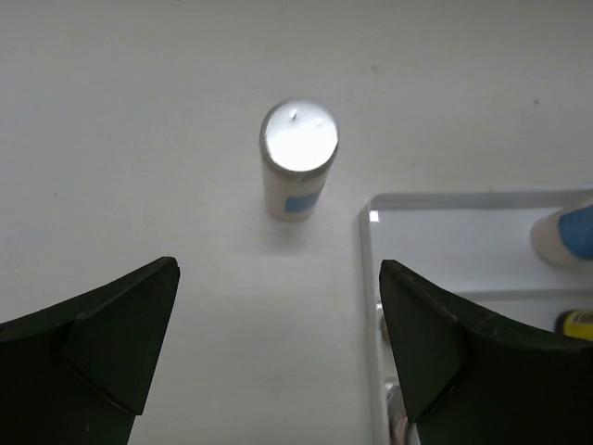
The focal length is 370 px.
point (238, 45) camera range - 449 mm
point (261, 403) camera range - 355 mm
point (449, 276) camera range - 387 mm
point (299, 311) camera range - 377 mm
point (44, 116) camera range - 417 mm
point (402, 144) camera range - 426 mm
